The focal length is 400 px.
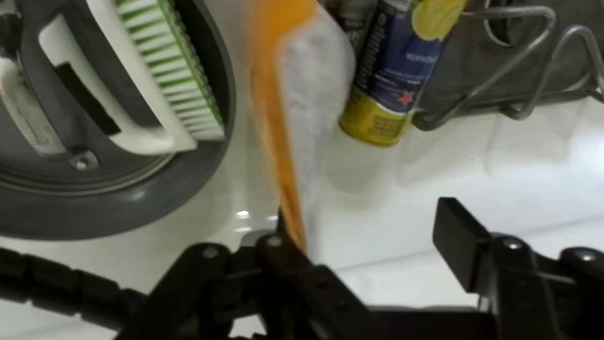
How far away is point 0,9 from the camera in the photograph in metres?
0.182

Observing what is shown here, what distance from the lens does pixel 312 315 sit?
86mm

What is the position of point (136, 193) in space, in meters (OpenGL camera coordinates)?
(-0.116, -0.016, -0.276)

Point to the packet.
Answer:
(284, 107)

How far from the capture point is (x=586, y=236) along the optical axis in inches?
13.37

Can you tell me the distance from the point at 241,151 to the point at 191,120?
0.134 meters

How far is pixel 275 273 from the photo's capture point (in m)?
0.107

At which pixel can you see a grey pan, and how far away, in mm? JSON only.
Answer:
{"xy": [82, 194], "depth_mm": 271}

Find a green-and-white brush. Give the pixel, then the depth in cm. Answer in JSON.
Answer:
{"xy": [162, 59], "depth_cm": 19.2}

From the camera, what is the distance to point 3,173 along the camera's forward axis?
255 mm

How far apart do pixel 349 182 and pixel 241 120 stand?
13.9 cm

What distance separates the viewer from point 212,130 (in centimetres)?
23.2

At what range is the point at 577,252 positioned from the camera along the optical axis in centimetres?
12.0

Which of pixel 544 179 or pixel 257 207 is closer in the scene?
pixel 257 207

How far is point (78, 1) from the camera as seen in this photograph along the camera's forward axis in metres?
0.185

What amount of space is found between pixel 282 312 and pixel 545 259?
85 mm

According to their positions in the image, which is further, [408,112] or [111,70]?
[408,112]

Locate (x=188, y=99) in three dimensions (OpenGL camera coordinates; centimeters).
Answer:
(-6.0, 3.8, -21.0)

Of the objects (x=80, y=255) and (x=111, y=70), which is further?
(x=80, y=255)

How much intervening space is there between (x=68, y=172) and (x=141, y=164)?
0.158ft
